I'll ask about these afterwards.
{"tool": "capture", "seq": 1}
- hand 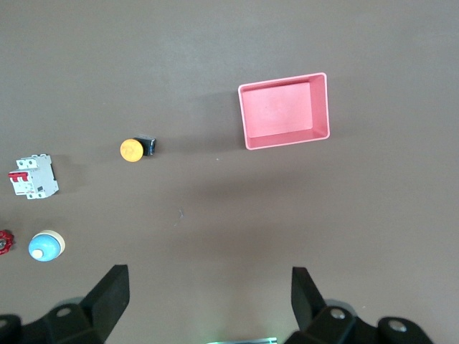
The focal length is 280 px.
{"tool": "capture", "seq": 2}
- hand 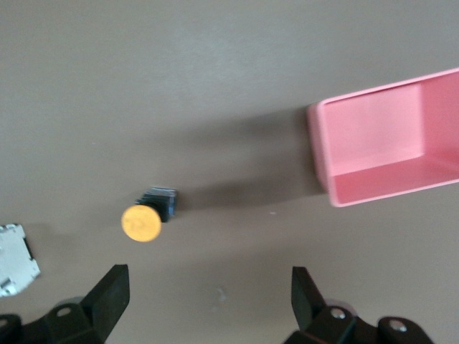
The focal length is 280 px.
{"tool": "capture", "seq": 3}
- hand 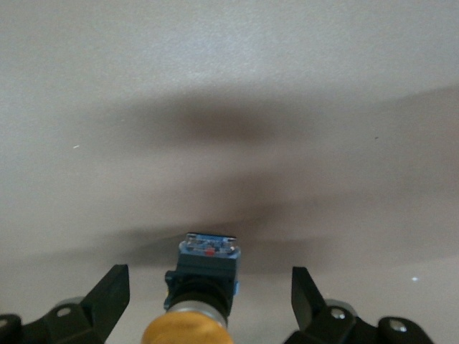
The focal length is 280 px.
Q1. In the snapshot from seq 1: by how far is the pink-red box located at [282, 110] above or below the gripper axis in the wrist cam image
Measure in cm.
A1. Up 13.5 cm

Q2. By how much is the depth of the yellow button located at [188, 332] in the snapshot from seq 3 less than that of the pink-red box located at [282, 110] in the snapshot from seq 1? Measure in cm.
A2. 42.0 cm

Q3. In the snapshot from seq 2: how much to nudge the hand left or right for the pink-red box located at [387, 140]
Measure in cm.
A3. Right 20.1 cm

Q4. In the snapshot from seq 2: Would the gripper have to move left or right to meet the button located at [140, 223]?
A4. Left

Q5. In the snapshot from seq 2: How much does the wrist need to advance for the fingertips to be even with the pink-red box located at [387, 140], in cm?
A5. 17.6 cm

